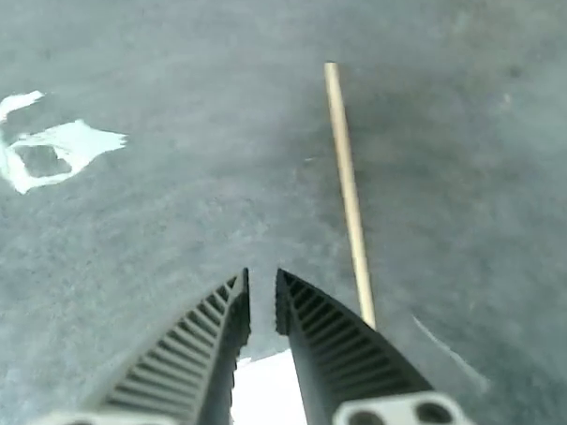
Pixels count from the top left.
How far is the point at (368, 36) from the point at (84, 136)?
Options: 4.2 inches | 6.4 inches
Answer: 6.4 inches
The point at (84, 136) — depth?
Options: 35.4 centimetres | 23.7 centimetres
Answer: 23.7 centimetres
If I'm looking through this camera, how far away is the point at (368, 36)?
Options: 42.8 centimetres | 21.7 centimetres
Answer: 21.7 centimetres
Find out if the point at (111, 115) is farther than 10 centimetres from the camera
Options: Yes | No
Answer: Yes
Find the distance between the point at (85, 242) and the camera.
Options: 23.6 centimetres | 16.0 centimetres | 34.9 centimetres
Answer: 23.6 centimetres
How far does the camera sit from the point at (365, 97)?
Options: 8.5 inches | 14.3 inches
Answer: 8.5 inches
